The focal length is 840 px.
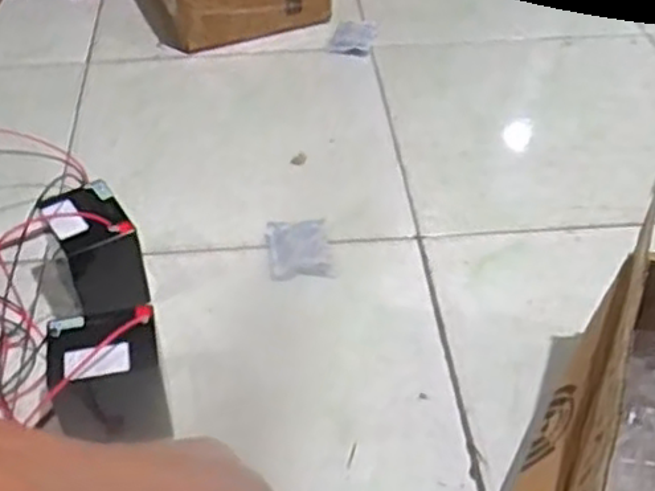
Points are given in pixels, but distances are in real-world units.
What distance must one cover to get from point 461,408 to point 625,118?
495 millimetres

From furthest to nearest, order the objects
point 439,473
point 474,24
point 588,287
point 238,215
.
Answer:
1. point 474,24
2. point 238,215
3. point 588,287
4. point 439,473

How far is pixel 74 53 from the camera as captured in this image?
115.3 cm

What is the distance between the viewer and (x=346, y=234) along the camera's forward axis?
891 mm

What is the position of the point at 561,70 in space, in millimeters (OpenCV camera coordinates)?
(307, -229, 1115)

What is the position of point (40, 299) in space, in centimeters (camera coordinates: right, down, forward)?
(-28.7, 5.4, 82.9)

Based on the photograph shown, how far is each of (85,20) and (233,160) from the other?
1.353 feet

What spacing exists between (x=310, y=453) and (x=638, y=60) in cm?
73.6

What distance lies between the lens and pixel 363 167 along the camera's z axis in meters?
0.98

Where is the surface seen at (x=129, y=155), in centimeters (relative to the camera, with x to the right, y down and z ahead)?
(-23.6, -10.7, 99.0)

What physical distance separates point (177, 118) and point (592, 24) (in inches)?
23.85

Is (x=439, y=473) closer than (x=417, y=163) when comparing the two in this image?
Yes

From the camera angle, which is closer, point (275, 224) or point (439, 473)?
point (439, 473)

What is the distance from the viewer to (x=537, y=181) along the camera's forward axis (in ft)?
3.15

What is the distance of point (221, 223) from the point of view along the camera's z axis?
912 mm

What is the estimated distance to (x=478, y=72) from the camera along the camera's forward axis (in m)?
1.10

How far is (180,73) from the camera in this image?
3.682 ft

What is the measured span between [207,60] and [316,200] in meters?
0.33

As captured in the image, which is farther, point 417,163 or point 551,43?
point 551,43

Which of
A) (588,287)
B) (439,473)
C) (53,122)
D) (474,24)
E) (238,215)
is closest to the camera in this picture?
(439,473)

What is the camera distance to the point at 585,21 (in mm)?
1203

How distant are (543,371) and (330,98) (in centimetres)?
47.4

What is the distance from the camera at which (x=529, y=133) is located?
102.0cm
